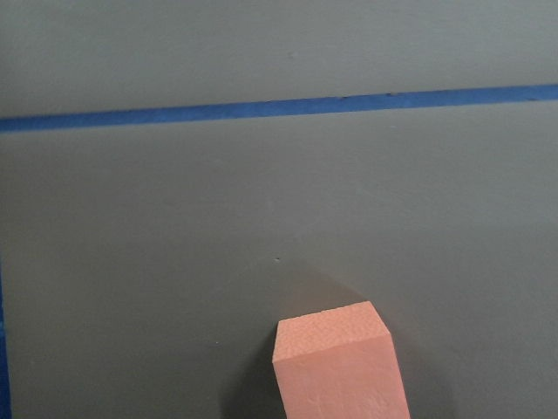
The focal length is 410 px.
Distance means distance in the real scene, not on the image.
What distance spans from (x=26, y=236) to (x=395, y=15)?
0.917 ft

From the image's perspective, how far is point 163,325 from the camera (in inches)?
10.50

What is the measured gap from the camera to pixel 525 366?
0.841 feet

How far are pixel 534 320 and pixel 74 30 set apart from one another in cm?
35.0

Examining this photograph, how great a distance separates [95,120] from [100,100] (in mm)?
13

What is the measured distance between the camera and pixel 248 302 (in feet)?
0.866

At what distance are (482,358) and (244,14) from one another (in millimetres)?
267

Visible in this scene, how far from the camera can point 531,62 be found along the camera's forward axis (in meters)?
0.252

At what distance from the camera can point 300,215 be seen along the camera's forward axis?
0.858 feet

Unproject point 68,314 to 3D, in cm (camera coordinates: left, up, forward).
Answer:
(14.0, -6.8, 26.9)

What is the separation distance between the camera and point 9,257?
0.887ft

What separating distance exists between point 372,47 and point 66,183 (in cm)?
21.7

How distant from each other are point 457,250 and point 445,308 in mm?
38

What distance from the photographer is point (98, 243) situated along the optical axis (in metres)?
0.267

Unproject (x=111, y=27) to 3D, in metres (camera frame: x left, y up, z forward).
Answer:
(0.109, 0.120, 0.263)

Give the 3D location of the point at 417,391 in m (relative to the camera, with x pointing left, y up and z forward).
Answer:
(-0.088, -0.115, 0.260)

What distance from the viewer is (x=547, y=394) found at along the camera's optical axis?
0.256m

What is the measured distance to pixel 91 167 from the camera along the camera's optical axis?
266mm
